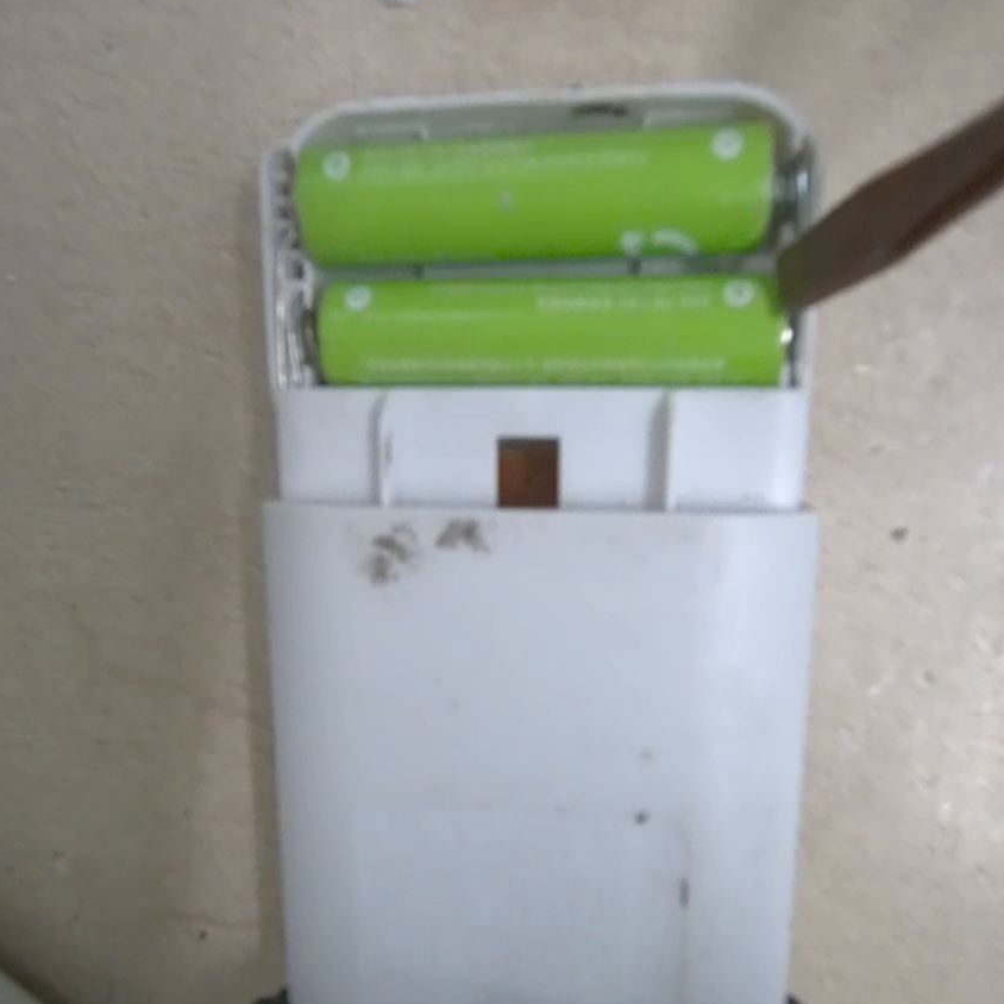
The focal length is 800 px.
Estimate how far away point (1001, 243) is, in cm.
7.8
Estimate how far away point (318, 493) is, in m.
0.072
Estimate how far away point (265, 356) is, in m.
0.086
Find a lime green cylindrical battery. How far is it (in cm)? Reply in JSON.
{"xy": [609, 192], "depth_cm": 6.9}
